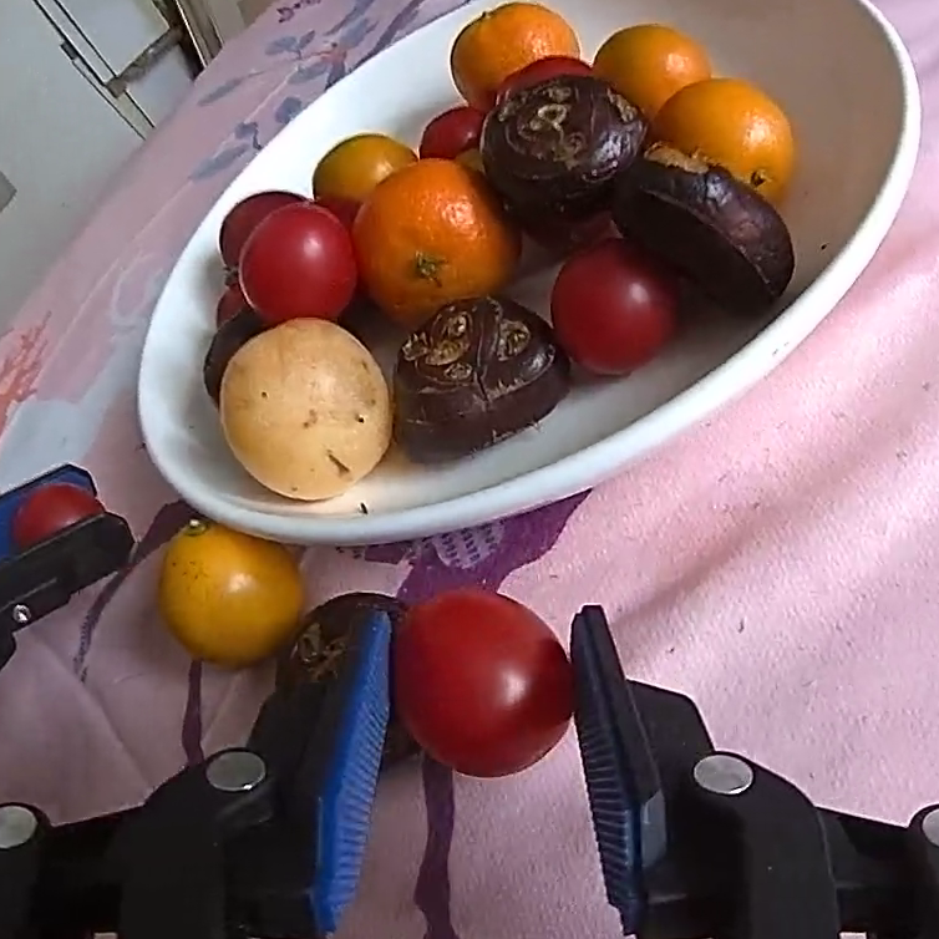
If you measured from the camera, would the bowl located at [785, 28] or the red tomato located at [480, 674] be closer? red tomato
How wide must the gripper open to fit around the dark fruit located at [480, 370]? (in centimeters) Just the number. 4.1
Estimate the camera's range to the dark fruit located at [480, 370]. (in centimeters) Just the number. 17.1
